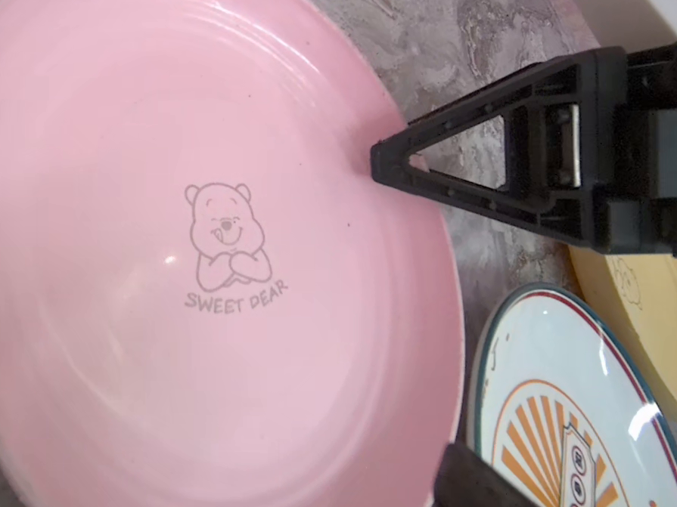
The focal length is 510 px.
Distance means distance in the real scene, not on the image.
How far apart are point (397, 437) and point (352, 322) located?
4.3 cm

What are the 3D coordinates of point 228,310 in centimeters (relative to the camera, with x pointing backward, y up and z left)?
(-17.6, -1.8, 3.9)

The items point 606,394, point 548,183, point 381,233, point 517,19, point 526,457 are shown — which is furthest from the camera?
point 517,19

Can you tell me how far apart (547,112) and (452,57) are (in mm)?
168

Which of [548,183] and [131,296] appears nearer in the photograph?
[131,296]

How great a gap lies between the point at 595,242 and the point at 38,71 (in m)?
0.199

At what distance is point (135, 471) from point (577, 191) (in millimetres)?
174

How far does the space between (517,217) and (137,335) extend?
0.153 meters

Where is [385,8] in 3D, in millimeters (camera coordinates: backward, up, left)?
(-320, 142, -27)

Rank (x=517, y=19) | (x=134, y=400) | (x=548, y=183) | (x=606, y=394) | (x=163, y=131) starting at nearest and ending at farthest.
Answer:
(x=134, y=400) < (x=163, y=131) < (x=548, y=183) < (x=606, y=394) < (x=517, y=19)

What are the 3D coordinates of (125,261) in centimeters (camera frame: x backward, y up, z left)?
(-14.8, -0.3, 6.5)

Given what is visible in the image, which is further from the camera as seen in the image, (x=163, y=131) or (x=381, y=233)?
(x=381, y=233)

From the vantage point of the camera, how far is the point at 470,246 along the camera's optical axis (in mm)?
315

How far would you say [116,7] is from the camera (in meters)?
0.151

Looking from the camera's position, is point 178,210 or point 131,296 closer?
point 131,296

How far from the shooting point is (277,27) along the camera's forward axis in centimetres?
20.7

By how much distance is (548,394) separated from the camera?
0.315 meters

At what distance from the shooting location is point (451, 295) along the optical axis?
235 mm

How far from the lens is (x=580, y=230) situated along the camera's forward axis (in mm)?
219

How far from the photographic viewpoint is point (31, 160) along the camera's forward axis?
12.5cm

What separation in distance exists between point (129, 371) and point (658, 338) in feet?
1.382

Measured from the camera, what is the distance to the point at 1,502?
115 millimetres

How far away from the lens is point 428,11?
362mm
